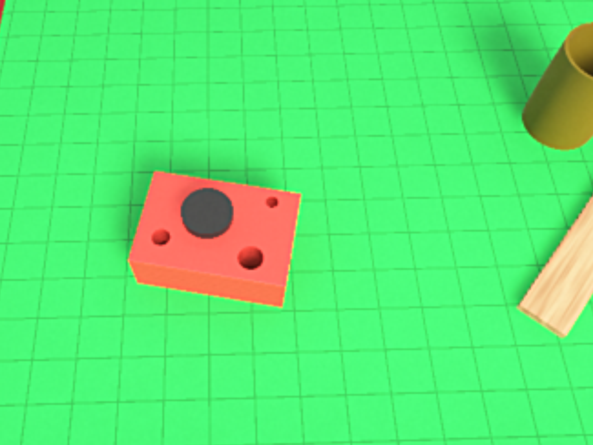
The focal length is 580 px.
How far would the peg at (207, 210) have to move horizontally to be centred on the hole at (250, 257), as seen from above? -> About 1.6 inches
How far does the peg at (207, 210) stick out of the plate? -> About 0.3 inches
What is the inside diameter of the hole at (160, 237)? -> About 0.5 inches
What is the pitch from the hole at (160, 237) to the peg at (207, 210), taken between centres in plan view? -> About 1.3 inches
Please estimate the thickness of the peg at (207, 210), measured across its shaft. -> About 1.3 inches
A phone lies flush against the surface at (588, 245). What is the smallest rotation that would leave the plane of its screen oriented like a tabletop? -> About 0°
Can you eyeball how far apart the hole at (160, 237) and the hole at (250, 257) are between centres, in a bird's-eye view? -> About 2.3 inches
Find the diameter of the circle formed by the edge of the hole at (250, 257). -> About 0.7 inches
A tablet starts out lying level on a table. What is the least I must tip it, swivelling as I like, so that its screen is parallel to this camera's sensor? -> About 30°
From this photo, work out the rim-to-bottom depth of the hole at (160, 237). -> About 0.7 inches
